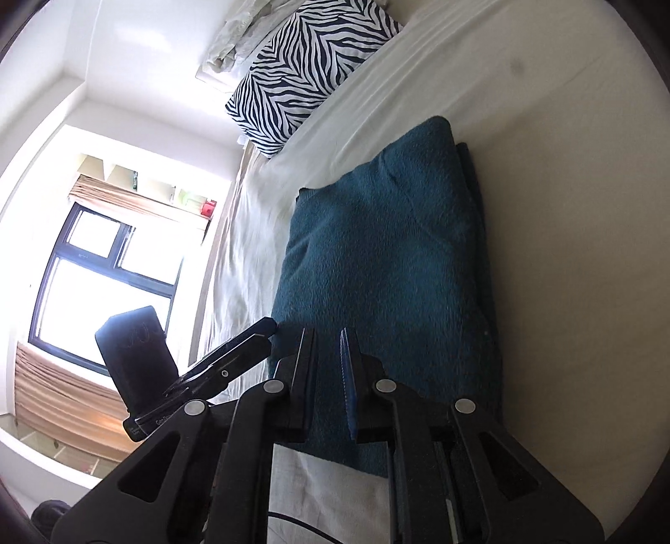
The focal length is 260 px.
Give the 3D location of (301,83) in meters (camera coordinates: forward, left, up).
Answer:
(0.551, 0.080, 0.501)

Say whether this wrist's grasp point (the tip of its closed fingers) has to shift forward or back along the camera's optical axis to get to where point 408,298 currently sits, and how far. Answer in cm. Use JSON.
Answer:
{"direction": "forward", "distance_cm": 3.5}

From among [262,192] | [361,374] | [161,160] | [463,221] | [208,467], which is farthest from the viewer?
[161,160]

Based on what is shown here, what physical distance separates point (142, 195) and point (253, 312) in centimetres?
285.5

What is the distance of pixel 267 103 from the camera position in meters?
0.637

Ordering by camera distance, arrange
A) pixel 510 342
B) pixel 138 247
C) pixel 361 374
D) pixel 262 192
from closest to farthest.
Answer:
pixel 361 374
pixel 510 342
pixel 262 192
pixel 138 247

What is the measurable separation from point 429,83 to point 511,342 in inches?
11.56

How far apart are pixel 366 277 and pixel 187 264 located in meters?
2.969

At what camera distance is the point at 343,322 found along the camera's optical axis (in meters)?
0.195

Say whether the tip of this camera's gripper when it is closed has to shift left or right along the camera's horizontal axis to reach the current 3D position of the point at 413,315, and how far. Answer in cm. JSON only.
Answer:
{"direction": "right", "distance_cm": 5.1}

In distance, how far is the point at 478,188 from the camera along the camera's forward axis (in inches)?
6.47

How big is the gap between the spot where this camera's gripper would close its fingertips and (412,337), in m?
0.055

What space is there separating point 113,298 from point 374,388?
3239mm

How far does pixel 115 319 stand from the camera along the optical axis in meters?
0.129

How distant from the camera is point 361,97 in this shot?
0.380 m

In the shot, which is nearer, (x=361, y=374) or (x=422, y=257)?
(x=361, y=374)

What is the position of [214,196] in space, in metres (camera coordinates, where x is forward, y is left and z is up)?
(2.306, 1.155, 0.747)

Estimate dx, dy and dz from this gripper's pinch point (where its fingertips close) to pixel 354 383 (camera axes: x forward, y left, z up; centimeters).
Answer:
(-4.6, -0.7, -0.1)

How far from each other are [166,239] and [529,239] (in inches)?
128.69

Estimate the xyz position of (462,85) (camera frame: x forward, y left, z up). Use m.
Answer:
(0.194, -0.136, 0.195)

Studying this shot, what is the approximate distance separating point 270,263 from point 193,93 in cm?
220.4

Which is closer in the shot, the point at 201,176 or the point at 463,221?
the point at 463,221

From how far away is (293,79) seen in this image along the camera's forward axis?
1.803 ft

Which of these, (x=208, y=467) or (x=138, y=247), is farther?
(x=138, y=247)

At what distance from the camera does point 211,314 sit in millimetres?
726

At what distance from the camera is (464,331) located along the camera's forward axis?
0.418 ft

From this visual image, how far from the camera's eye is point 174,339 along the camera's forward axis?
2332 mm
